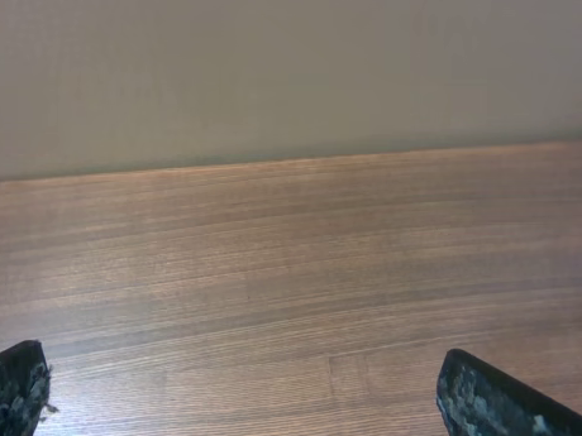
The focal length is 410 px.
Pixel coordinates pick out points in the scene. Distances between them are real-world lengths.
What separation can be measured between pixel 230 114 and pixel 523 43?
36.3 cm

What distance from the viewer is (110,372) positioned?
1.288 ft

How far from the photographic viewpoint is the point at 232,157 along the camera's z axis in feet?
1.915

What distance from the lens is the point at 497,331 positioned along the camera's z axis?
454mm

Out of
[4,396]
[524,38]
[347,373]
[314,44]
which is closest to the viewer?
[4,396]

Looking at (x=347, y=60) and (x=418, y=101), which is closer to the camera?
(x=347, y=60)

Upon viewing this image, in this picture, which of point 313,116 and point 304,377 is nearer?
point 304,377

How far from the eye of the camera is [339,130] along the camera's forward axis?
58.1 centimetres

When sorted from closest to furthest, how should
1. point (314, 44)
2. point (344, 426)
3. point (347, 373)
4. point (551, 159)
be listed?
point (344, 426)
point (347, 373)
point (314, 44)
point (551, 159)

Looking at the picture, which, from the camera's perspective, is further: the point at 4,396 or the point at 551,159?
the point at 551,159

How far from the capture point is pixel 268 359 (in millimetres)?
415

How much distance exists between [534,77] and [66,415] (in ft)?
2.215

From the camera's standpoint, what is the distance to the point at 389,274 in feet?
1.594

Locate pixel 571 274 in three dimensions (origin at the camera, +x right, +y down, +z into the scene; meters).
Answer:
(0.322, 0.066, 0.505)

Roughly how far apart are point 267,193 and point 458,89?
0.284 meters

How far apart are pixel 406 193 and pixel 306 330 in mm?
240

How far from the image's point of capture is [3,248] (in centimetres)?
46.7

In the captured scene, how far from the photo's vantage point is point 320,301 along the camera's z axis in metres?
0.459

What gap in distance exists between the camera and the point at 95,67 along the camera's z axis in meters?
0.440

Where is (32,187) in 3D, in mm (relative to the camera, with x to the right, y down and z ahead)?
(-355, -42, 527)

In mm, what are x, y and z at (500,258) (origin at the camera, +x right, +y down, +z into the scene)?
(247, 48, 512)

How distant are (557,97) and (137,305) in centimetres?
61.7

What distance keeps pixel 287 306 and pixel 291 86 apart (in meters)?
0.266
